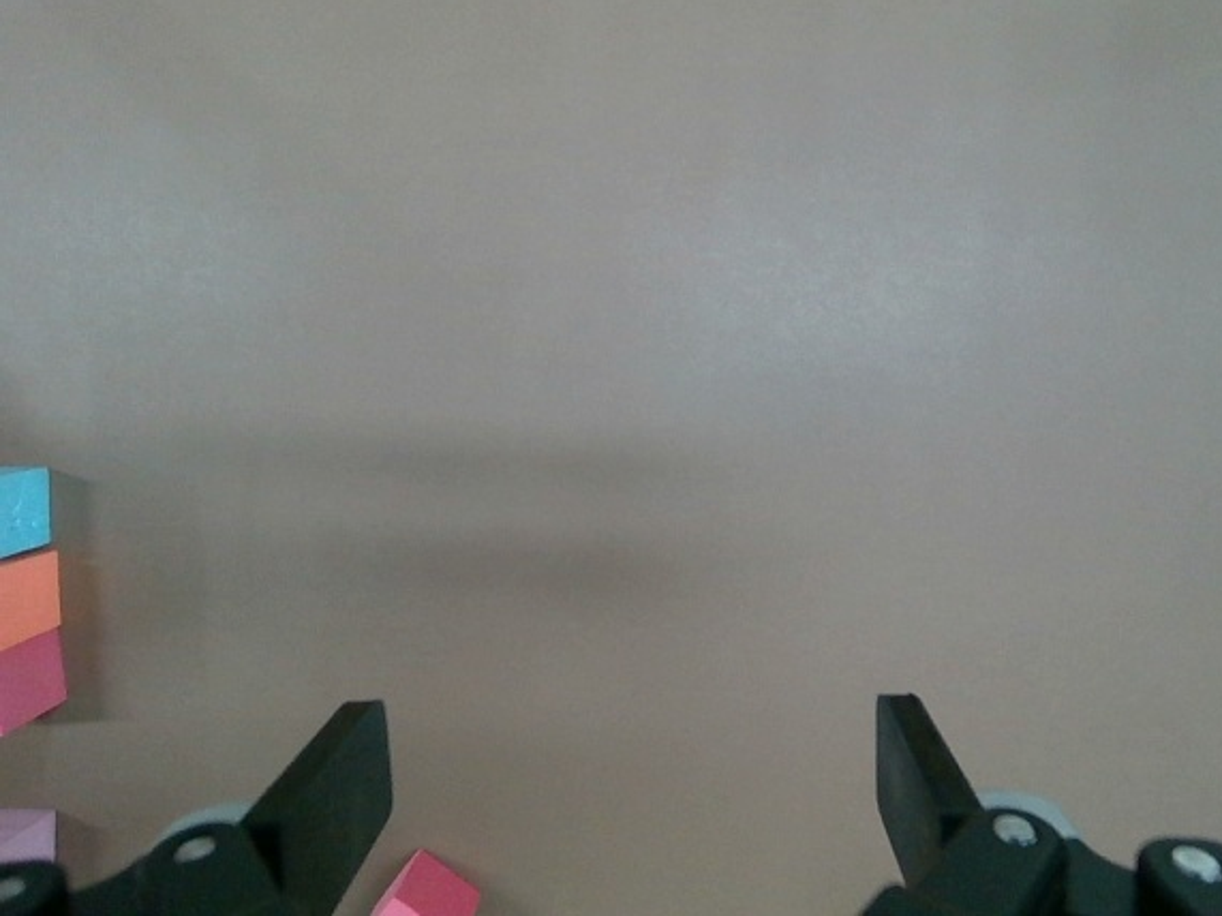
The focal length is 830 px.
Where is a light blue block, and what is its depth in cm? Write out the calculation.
Pixel: (26, 486)
Endpoints: (25, 469), (25, 551)
Span in the image = 551 − 469 = 82 px
Physical span ≈ 6.1 cm
Distance = focal length × physical span ÷ span in the image = 830 × 6.1 ÷ 82 = 61.7 cm
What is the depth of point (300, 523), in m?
0.628
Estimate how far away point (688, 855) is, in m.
0.641
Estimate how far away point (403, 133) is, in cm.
60.8
